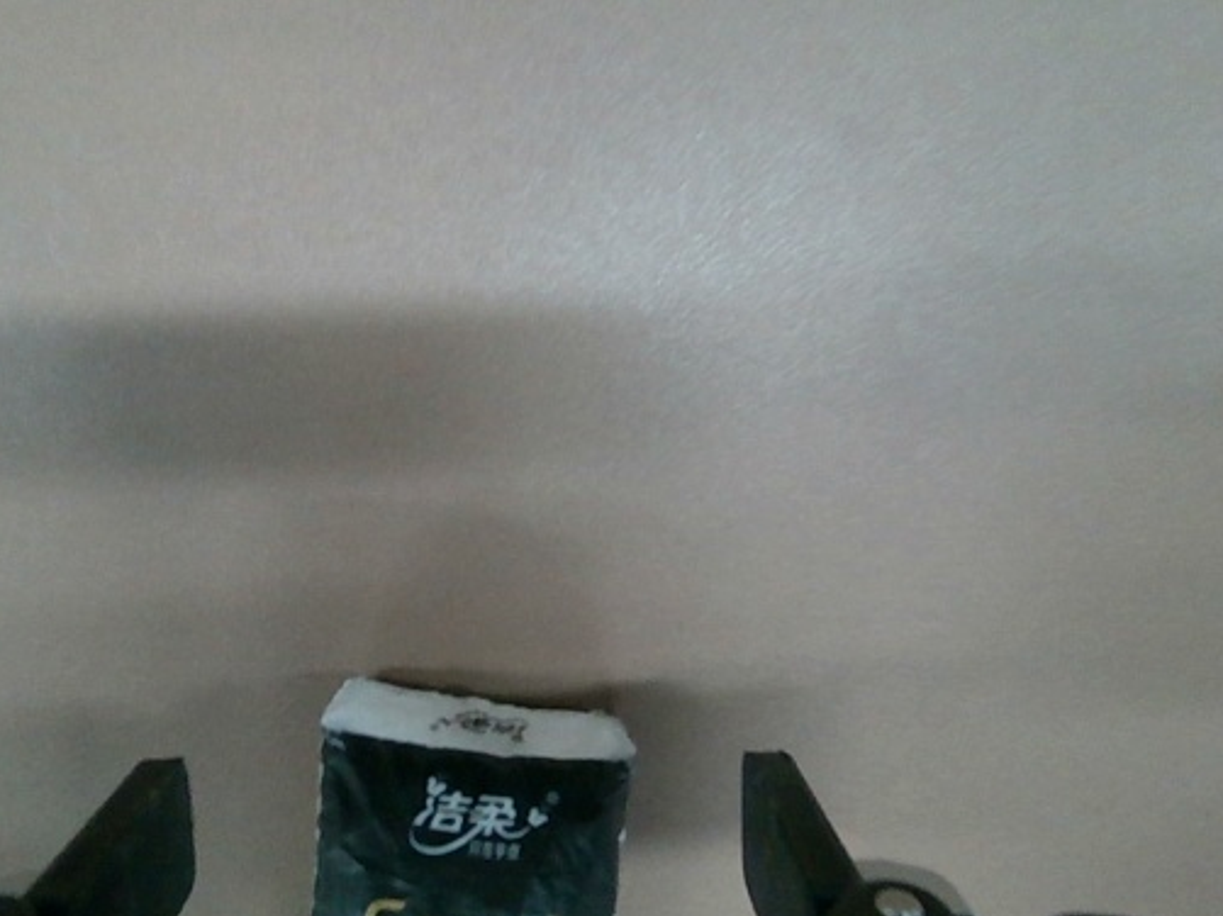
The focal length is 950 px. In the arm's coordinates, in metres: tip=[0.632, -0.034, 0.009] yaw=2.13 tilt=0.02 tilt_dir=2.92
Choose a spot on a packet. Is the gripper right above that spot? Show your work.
Packet: pixel (454, 880)
Going straight down, the gripper lands at: (467, 773)
Gap right in the image ≈ -0.001 m
Gap up in the image ≈ -0.013 m
Image right, in the arm's axes = (cos(yaw), sin(yaw)) = (cos(2.13), sin(2.13)) = (-0.531, 0.848)
Image up, in the arm's axes = (-sin(yaw), cos(yaw)) = (-0.848, -0.531)
Move = gap right × image right + gap up × image up = -0.001 × (-0.531, 0.848) + (-0.013) × (-0.848, -0.531) = (0.012, 0.006) m
Goal = tip + move = (0.632, -0.034) + (0.012, 0.006) = (0.644, -0.028) m
Distance to move = √(0.012² + 0.006²) = 0.013 m
Lined up (within 0.02 m)? 0.013 < 0.02, so yes
